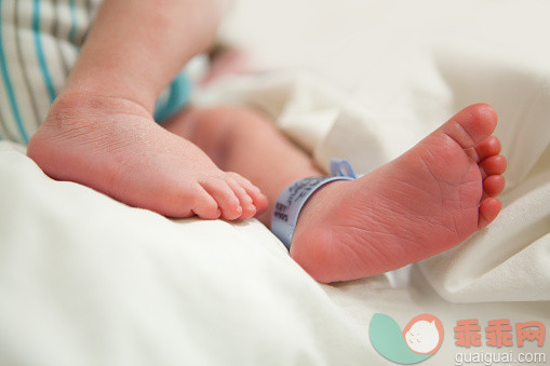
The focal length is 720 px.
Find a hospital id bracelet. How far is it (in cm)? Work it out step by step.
Location: (300, 198)
Edges: (271, 230), (346, 160)
Span in the image = √((346 - 271)² + (230 - 160)²) = 103 px
Physical span ≈ 3.4 cm
Distance from the camera = focal length · physical span / span in the image = 720 · 3.4 / 103 = 23.8 cm
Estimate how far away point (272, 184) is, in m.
0.259
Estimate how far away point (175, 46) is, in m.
0.258
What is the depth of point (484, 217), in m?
0.218
